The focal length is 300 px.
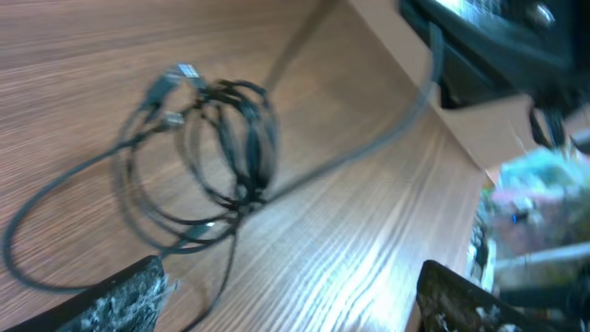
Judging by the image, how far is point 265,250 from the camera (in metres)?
0.320

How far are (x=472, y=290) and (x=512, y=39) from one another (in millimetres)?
119

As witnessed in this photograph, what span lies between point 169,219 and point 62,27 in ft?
0.728

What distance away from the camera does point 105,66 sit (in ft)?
0.997

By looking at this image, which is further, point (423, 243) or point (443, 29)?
point (423, 243)

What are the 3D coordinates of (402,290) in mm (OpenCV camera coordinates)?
(148, 172, 412)

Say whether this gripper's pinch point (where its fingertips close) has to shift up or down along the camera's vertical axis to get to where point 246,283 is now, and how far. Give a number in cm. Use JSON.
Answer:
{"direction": "down", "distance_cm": 8.1}

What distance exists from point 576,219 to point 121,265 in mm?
2818

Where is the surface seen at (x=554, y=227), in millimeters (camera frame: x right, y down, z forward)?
(1871, 436, 2138)

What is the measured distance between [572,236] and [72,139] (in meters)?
2.803

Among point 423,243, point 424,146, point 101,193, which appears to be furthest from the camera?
point 424,146

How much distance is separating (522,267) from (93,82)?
2697 millimetres

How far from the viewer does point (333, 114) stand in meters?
0.490

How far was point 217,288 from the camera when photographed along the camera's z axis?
276 mm

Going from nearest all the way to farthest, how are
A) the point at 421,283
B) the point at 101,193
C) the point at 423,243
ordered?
the point at 421,283
the point at 101,193
the point at 423,243

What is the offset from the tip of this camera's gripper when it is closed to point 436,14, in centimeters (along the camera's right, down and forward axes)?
(6.1, -9.9, 3.2)

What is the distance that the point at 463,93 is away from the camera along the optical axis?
0.552ft

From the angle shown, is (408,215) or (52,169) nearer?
(52,169)

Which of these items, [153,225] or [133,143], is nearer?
[153,225]

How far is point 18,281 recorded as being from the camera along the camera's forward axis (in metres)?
0.205

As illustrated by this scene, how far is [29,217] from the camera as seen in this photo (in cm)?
22.2

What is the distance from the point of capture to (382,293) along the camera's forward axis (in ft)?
1.274

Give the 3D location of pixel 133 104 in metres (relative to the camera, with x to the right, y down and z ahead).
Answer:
(-0.166, -0.064, 0.304)

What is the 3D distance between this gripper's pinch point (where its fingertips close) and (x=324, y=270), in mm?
273

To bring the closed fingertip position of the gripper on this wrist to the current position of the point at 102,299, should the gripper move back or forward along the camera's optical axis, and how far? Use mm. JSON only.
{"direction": "back", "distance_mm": 30}

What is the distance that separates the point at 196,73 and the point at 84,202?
19.6cm

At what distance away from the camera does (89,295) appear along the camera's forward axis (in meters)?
0.066
